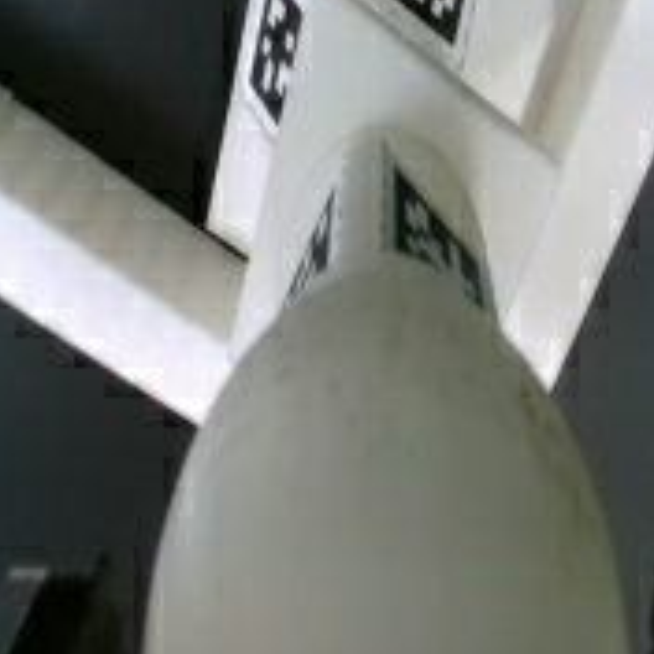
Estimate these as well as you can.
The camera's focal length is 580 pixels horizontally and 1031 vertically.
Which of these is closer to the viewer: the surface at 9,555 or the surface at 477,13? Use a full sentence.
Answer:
Looking at the surface at 9,555 and the surface at 477,13, the camera sits closer to the surface at 477,13.
